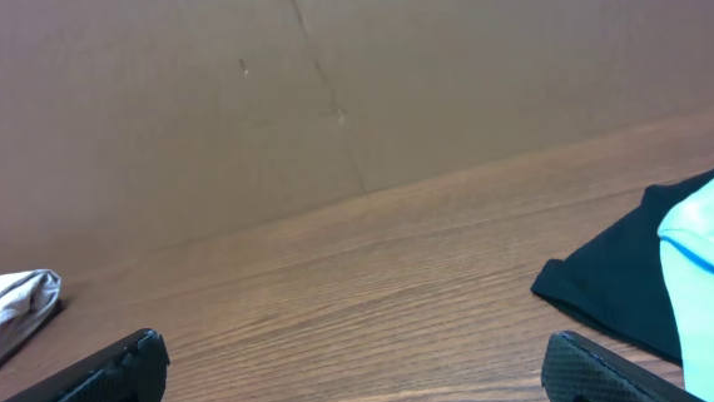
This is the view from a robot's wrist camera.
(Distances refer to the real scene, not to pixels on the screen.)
distance from the spot at column 44, row 5 to the spot at column 618, row 36 is roughly 29.7 inches
Between the spot at column 84, row 14 and the spot at column 303, row 298, the one more in the foreground is the spot at column 303, row 298.
The distance from the camera to the spot at column 44, row 5 is 21.4 inches.
In this image, the depth of the spot at column 638, row 125 is roughly 22.0 inches.
Going straight from the spot at column 84, row 14 to the spot at column 638, row 125 covers 30.4 inches.
As far as I can tell, the spot at column 504, row 68 is 21.2 inches from the camera.
Looking through the camera, the spot at column 316, row 80 is about 22.3 inches away.
The spot at column 618, row 36 has a depth from the camera of 20.1 inches.
